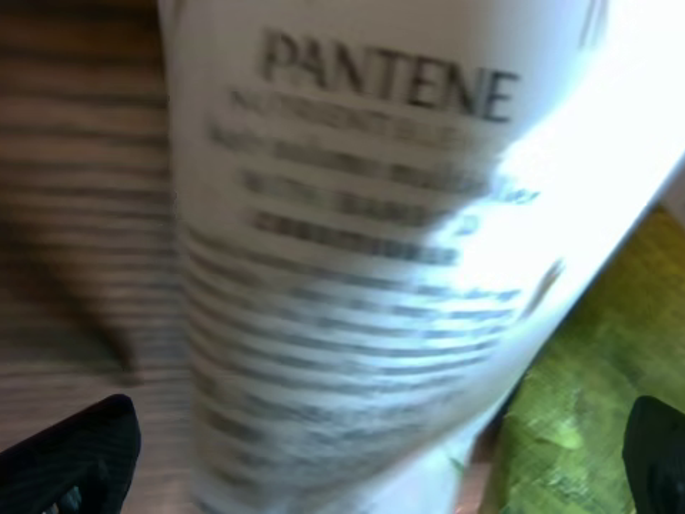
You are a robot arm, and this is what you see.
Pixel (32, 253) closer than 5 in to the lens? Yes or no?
yes

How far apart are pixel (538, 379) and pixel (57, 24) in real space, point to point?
approx. 4.6 in

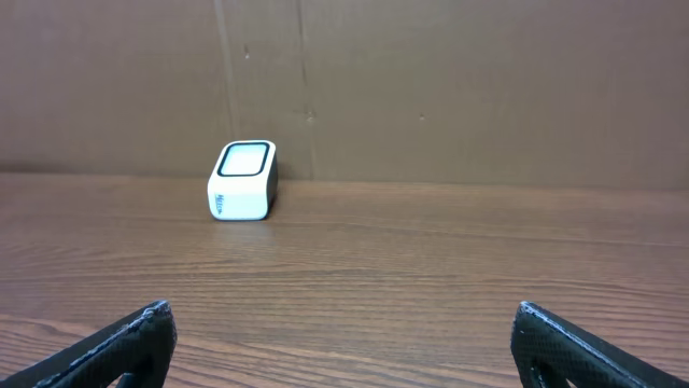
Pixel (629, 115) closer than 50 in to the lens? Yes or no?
yes

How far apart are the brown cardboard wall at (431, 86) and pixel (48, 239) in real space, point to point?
approx. 24.7 in

